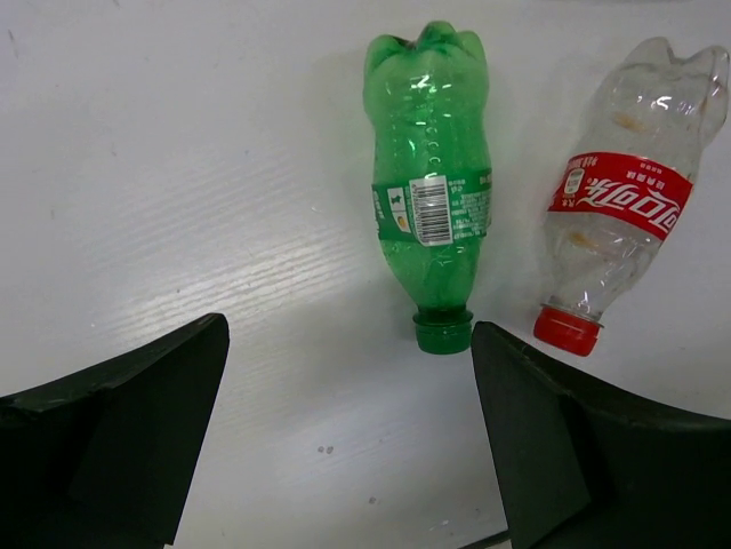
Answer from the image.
> Which direction in the picture, right or left, would the red-labelled bottle at (x=617, y=217) travel if it were pushed directly toward the gripper?
left
> If tape were laid horizontally from the left edge of the picture, which would it reach using less tape, the green bottle at (x=431, y=195) or the red-labelled bottle at (x=617, y=217)?
the green bottle
